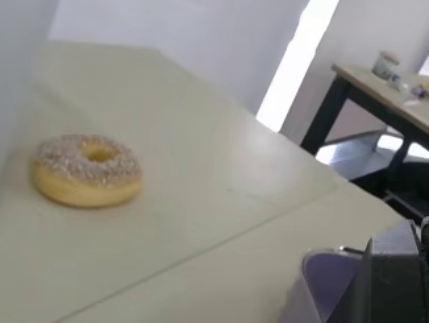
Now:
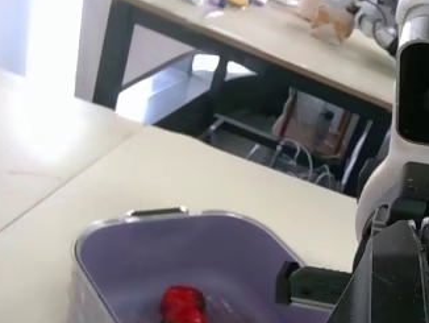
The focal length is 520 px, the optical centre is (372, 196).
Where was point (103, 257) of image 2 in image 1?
[319, 277]
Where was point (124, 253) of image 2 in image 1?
[329, 280]
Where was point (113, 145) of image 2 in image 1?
[322, 192]
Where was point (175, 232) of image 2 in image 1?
hidden
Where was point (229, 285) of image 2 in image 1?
out of view
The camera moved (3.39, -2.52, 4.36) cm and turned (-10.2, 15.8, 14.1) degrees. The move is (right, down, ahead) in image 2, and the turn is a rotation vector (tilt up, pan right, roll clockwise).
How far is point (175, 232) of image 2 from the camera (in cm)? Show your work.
Match in image 1: hidden, so can't triangulate
Depth: about 38.9 cm
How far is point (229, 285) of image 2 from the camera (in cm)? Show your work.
Match in image 1: out of view, so can't triangulate
Depth: about 41.9 cm
